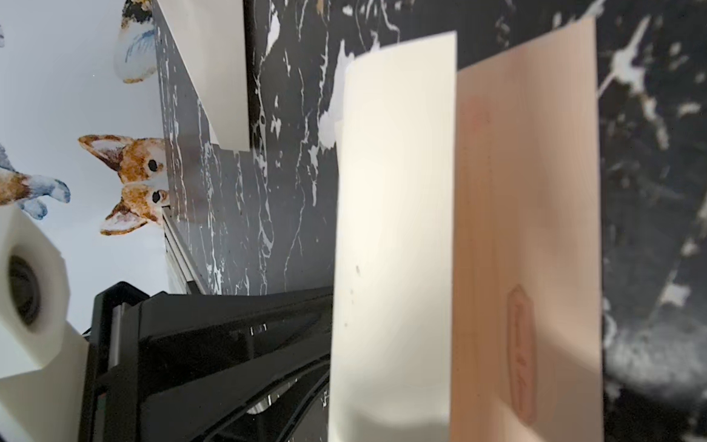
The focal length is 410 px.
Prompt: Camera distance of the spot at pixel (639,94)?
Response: 7.5 centimeters

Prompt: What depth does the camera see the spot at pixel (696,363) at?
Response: 7.0 centimeters

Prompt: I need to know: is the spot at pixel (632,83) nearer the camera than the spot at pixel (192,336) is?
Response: Yes

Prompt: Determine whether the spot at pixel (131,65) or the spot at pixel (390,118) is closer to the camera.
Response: The spot at pixel (390,118)

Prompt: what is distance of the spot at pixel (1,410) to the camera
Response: 10.4 centimeters

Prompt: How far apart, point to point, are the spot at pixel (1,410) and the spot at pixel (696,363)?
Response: 15.7 centimeters

